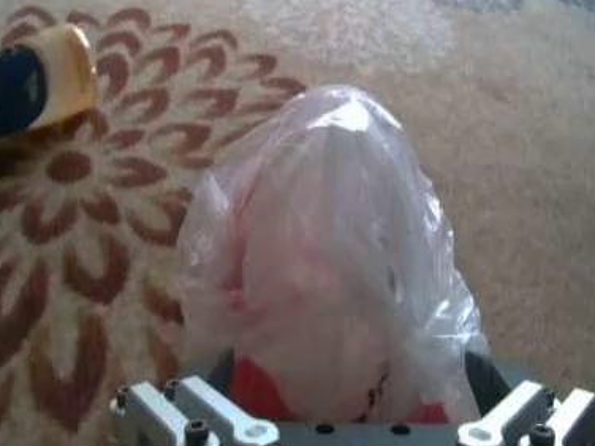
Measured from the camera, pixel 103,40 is 24.0 in away.
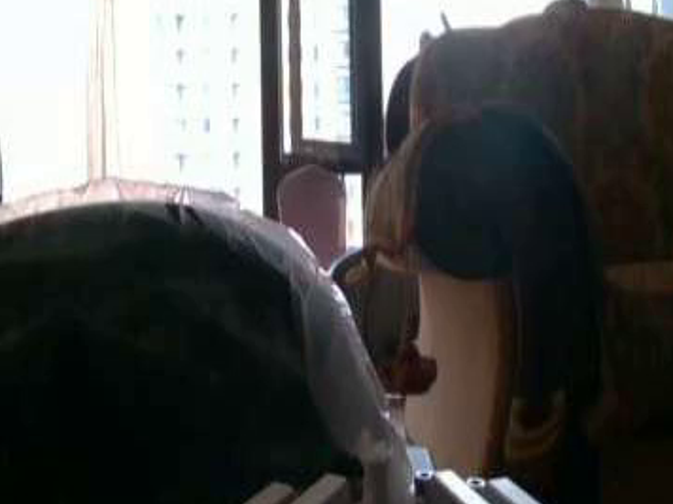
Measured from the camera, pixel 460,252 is 38.2 in away.
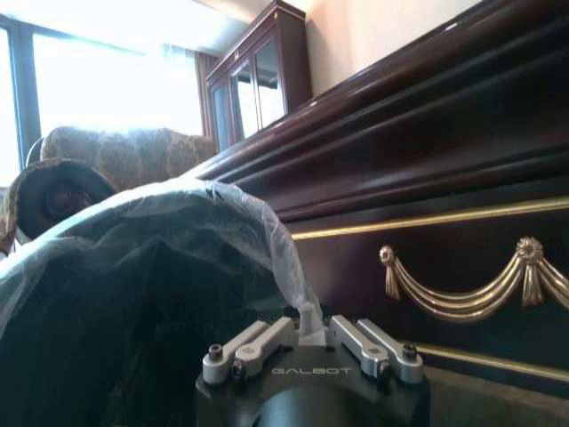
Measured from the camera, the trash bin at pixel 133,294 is 9.9 in away.
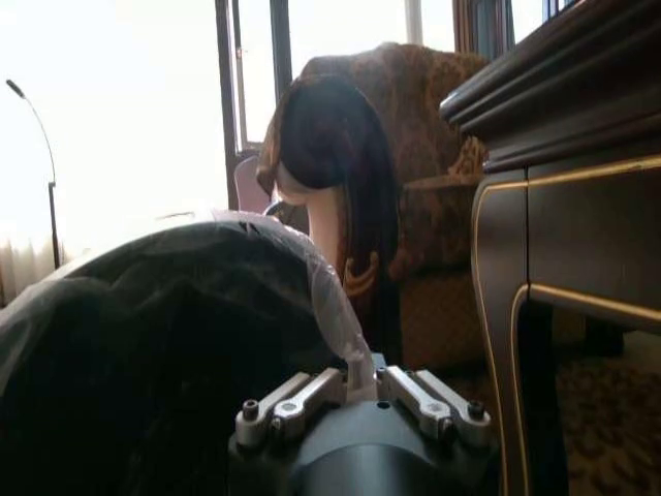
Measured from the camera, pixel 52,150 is 110.8 in away.
